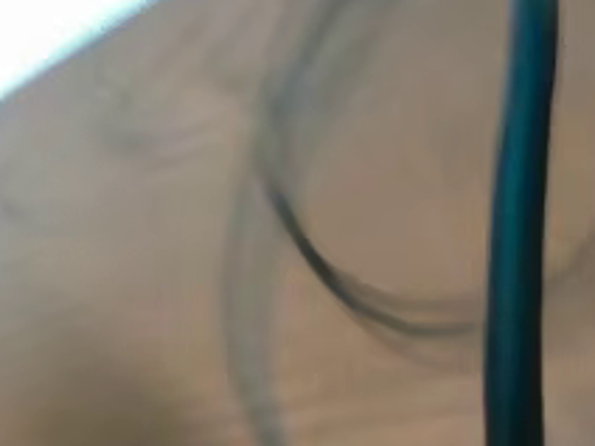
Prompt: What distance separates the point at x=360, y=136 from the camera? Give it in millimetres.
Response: 463 mm.

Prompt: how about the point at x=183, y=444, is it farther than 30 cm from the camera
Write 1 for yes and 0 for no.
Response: 1

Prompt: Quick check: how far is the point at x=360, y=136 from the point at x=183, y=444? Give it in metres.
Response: 0.182 m.

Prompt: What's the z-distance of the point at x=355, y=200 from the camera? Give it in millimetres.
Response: 453 mm.

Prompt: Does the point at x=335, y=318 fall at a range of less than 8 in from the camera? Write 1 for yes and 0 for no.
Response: 0

